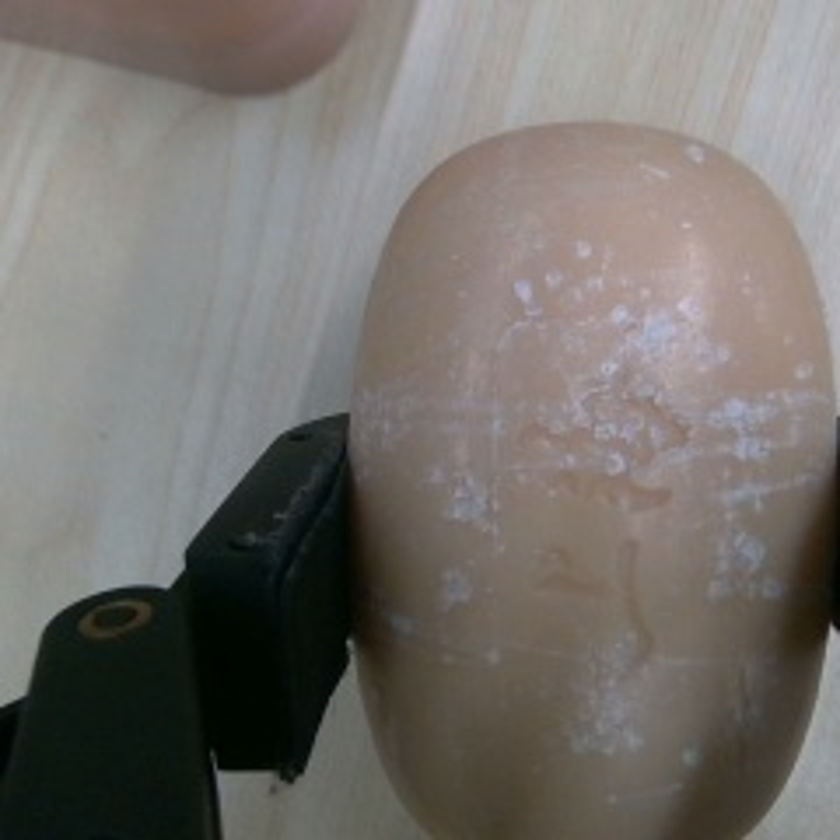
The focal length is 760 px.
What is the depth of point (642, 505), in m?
0.072
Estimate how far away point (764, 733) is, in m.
0.078
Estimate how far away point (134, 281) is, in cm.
13.3
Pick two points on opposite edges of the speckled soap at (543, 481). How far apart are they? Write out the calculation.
Actual size: about 5.1 cm
Endpoints: (355, 481), (834, 481)
Apparent size = 834 - 355 = 479 px
